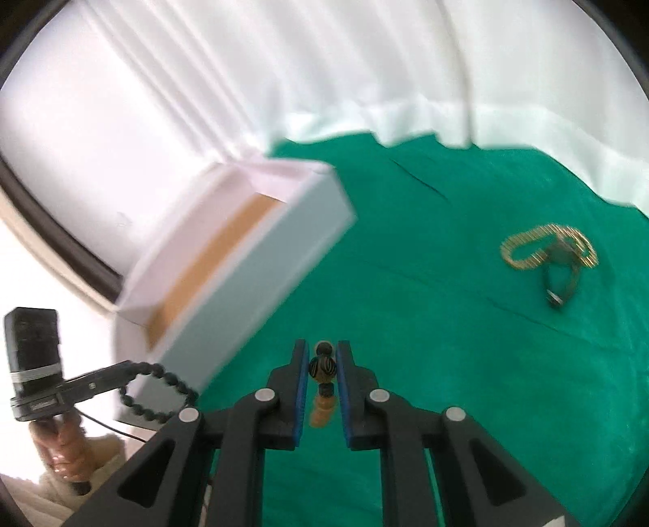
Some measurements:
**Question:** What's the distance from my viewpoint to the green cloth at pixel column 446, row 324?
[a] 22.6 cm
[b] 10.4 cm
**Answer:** a

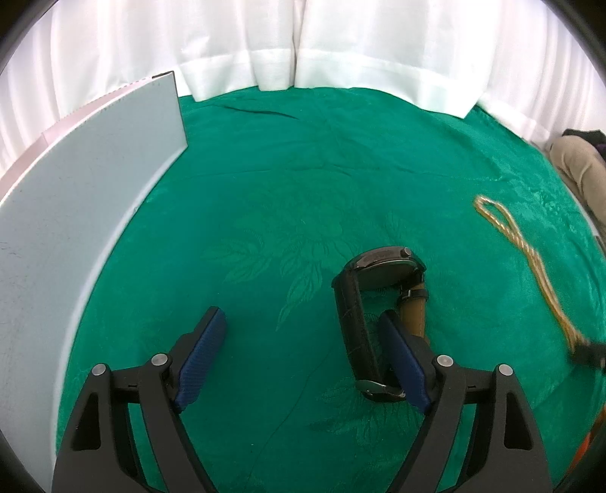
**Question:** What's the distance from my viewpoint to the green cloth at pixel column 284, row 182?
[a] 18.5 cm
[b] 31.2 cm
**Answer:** a

